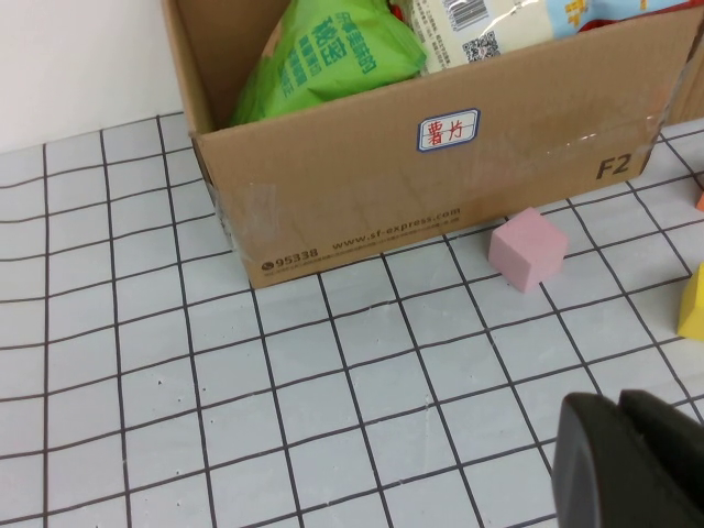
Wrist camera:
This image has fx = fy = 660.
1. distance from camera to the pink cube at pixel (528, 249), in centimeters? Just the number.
42.9
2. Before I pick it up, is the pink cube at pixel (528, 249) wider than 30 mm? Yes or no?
Yes
